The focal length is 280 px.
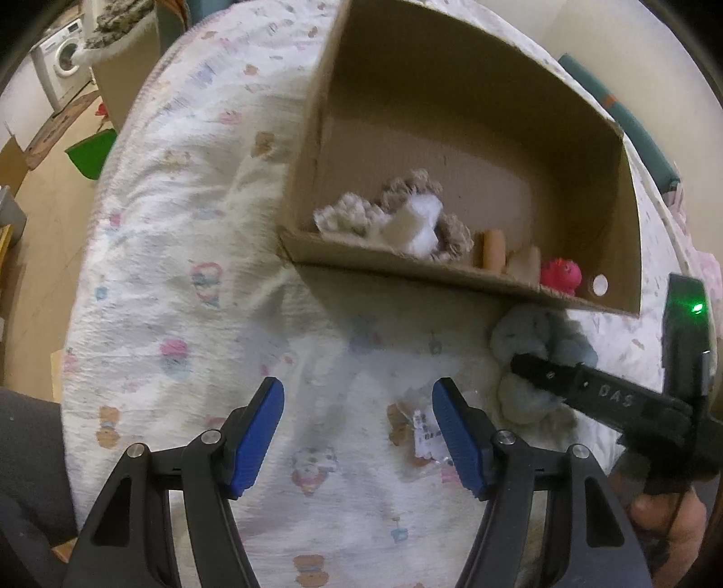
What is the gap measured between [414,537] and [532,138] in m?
0.36

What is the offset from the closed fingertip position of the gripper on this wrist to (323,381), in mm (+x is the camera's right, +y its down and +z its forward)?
(-20, 8, 27)

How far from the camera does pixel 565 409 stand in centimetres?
17.7

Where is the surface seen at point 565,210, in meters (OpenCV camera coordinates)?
(0.234, -0.110, 0.236)

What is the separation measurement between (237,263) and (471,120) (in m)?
0.25

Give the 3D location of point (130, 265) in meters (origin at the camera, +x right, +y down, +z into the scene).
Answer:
(-0.152, -0.028, 0.138)

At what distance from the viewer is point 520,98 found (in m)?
0.16

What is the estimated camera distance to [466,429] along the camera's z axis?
0.254 feet

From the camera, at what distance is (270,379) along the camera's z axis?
0.11 meters

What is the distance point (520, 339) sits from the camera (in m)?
0.17

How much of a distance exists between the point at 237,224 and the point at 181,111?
0.16m

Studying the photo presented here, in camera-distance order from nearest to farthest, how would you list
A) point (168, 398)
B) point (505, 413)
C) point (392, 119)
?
point (168, 398) → point (505, 413) → point (392, 119)

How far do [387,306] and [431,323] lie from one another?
3.4 cm

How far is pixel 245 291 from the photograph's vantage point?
0.15 meters

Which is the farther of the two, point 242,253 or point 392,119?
point 392,119

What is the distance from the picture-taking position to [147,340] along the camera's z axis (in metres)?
0.14

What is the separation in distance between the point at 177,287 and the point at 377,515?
18.7cm

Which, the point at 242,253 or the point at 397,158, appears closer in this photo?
the point at 242,253

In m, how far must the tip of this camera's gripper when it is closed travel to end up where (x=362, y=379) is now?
0.04

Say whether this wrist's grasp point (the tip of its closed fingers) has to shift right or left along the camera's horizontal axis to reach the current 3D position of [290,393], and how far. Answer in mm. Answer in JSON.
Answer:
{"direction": "left", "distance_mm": 38}

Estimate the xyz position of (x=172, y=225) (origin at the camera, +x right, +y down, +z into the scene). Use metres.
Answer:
(-0.128, -0.057, 0.156)

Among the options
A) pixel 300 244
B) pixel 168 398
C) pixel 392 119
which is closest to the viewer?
pixel 300 244

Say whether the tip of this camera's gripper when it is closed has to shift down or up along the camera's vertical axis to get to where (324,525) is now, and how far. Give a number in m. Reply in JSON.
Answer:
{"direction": "down", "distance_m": 0.091}

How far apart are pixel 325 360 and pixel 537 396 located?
143 millimetres

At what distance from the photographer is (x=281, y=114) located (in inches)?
8.33

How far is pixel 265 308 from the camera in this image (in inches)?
6.08
